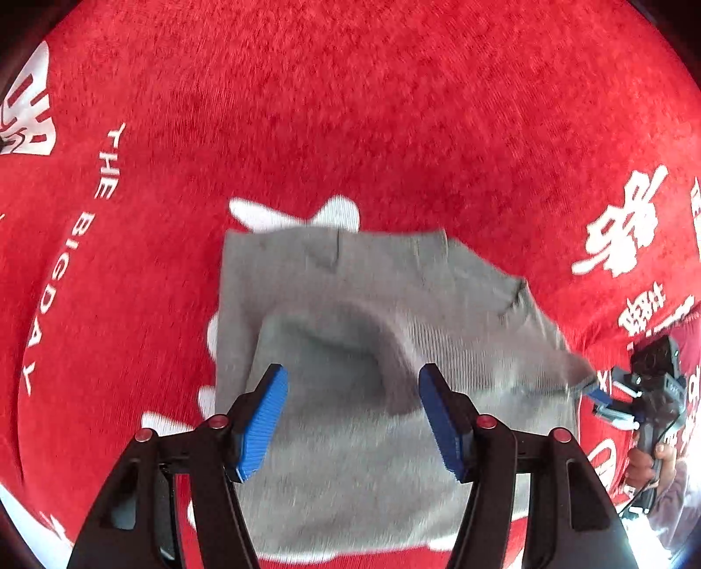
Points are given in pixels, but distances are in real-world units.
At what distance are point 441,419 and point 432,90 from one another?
9.82 inches

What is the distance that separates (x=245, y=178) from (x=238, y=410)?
0.210m

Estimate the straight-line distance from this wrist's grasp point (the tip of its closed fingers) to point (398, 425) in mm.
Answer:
60

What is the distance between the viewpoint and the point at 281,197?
0.737 ft

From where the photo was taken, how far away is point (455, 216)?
0.828 feet

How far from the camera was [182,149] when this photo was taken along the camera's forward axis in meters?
0.206

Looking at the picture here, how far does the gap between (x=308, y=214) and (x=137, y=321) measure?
168mm

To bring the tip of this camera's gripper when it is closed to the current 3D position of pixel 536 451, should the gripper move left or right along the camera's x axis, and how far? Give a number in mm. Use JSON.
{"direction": "right", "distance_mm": 61}

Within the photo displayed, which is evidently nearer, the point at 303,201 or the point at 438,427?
the point at 438,427

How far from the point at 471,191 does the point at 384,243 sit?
0.379 ft

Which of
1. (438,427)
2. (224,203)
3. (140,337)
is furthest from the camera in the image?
(224,203)

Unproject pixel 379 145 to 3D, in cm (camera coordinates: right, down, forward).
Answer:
(2.7, -14.1, 22.2)

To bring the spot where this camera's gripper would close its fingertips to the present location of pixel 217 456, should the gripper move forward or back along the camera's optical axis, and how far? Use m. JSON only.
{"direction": "back", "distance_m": 0.070}

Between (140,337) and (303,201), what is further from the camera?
(303,201)

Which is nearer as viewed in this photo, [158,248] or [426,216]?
[158,248]

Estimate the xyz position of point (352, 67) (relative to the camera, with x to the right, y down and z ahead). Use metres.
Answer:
(0.001, -0.196, 0.169)

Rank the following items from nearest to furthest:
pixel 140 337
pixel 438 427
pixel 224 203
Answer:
1. pixel 438 427
2. pixel 140 337
3. pixel 224 203

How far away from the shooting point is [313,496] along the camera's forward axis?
0.426 feet

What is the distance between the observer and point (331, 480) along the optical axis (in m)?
0.137

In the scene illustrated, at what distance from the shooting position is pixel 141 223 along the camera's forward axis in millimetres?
171

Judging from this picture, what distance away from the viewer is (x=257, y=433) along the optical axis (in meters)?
0.081

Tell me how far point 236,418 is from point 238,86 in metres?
0.263

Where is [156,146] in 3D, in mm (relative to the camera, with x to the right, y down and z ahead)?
(-205, -159, 196)

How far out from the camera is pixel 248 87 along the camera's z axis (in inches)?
7.05

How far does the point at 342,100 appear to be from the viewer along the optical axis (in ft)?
0.639

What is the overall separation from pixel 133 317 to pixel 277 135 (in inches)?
7.86

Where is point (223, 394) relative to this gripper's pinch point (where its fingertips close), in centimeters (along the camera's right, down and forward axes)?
(-8.0, 2.6, 1.9)
